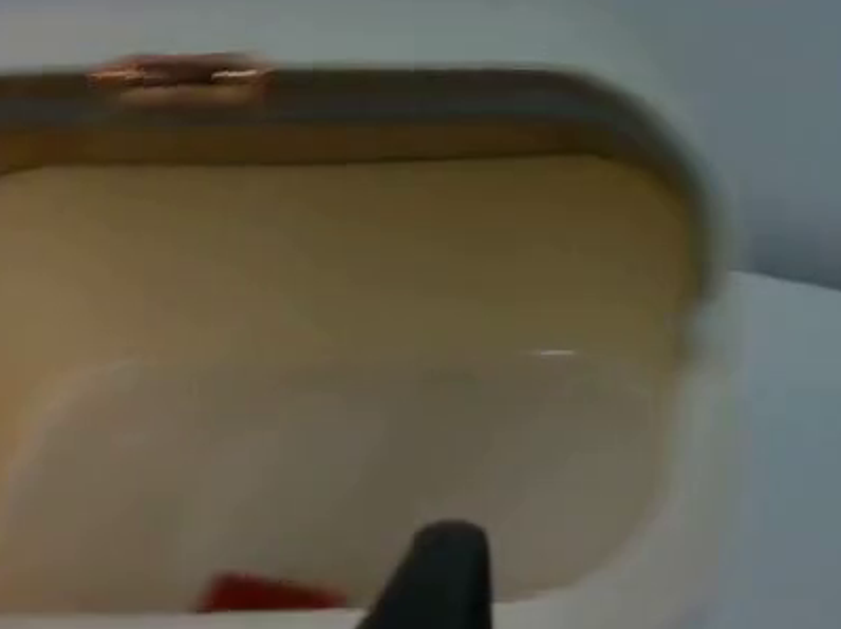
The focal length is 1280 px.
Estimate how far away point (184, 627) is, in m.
0.385
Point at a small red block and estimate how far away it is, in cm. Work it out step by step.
Position in the image: (269, 592)
Opposite edges: (206, 593), (337, 593)
Span in the image = 337 - 206 = 131 px
Real span ~ 5.5 cm
Depth = focal length * real span / span in the image = 1280 * 5.5 / 131 = 53.7 cm
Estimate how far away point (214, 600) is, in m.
0.542
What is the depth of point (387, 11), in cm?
42.2
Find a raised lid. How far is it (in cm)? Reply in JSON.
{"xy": [320, 81], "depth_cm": 41.8}
